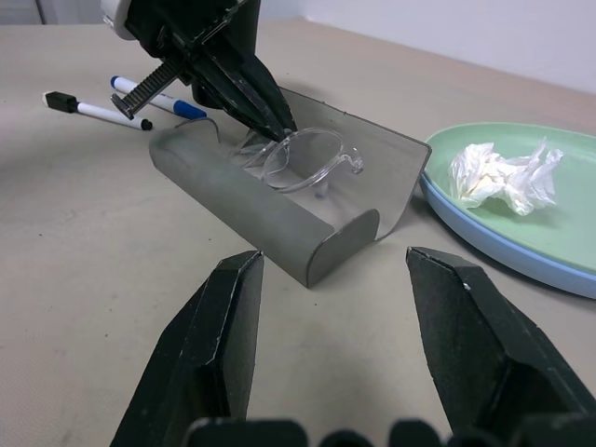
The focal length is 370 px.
Comparing how far the spot at pixel (x=160, y=311) and the spot at pixel (x=228, y=42) are from the camera, the nearer is the spot at pixel (x=160, y=311).
The nearer to the camera, of the spot at pixel (x=101, y=297) and the spot at pixel (x=209, y=328), is the spot at pixel (x=209, y=328).
Of the spot at pixel (x=232, y=104) and the spot at pixel (x=278, y=310), the more distant from the viewpoint is the spot at pixel (x=232, y=104).
The spot at pixel (x=218, y=408) sits 64mm from the camera.
Measured in 3D, the distance from the spot at pixel (x=278, y=310) to the spot at pixel (x=209, y=328) is 81mm.
